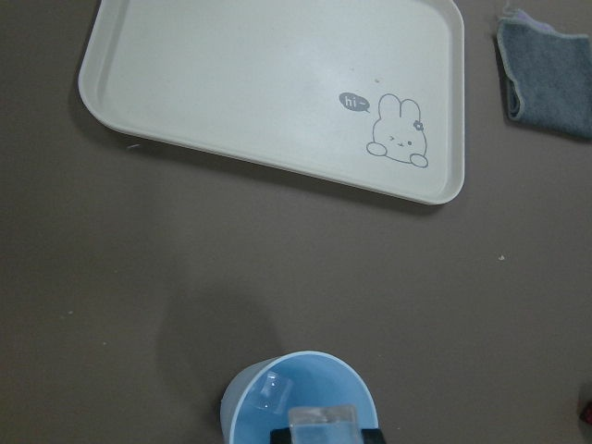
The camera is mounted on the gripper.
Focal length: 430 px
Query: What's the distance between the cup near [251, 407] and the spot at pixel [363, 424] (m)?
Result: 0.081 metres
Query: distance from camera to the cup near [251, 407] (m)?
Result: 0.275 metres
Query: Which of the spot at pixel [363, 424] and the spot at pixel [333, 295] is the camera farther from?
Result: The spot at pixel [333, 295]
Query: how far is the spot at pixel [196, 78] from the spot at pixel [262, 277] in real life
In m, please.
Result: 0.156 metres
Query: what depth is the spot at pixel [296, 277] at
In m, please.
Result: 0.311 metres
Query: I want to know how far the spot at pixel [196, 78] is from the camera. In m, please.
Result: 0.321 metres
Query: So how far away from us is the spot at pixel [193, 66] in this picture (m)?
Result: 0.323 metres
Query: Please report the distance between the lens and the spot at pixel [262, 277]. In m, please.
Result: 0.302 metres
